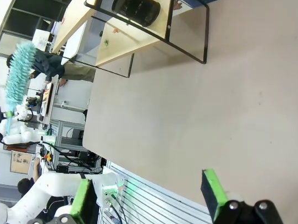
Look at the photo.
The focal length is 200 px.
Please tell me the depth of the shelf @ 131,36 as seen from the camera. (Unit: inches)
That's 22.4 inches.
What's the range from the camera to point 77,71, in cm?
I'd say 257.1 centimetres.
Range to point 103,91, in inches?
About 40.3 inches from the camera.
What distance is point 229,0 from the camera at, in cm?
Depth: 49.3 centimetres.
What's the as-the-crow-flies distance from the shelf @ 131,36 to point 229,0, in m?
Approximately 0.321 metres.
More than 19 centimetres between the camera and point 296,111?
yes
